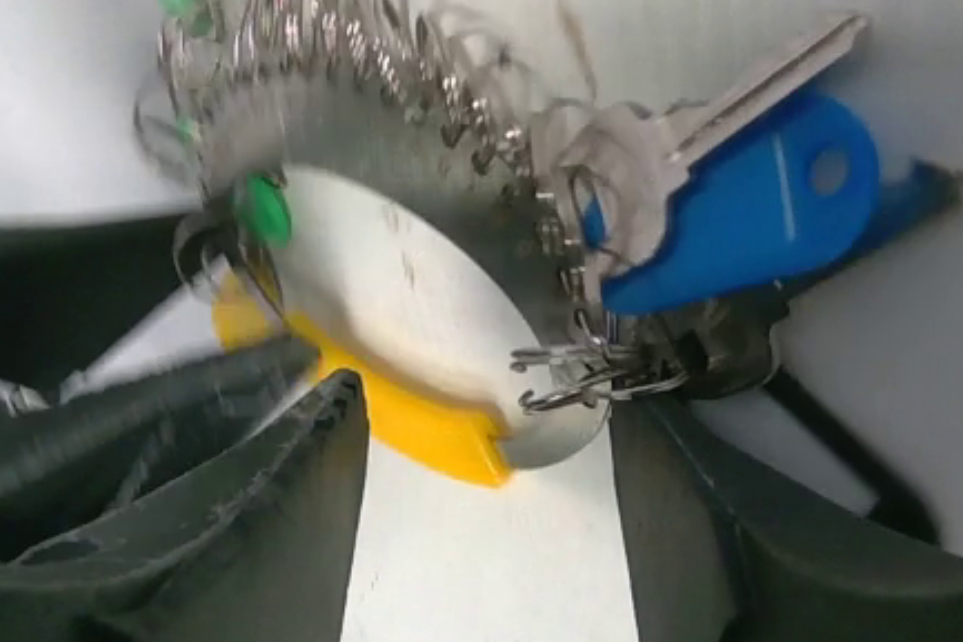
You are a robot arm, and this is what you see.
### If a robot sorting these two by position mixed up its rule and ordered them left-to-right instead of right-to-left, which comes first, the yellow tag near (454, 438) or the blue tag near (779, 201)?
the yellow tag

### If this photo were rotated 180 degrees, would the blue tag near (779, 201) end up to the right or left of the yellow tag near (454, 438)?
left

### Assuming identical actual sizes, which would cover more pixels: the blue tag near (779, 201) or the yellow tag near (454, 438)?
the blue tag

